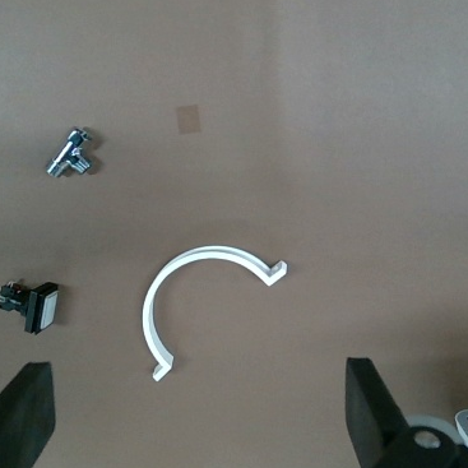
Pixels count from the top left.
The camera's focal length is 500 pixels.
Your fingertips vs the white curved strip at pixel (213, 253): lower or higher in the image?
lower
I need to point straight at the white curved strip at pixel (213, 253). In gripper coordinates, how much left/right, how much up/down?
left by 1.2 centimetres; down by 4.9 centimetres
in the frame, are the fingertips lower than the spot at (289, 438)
no
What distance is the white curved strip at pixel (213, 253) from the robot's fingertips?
38.2 centimetres
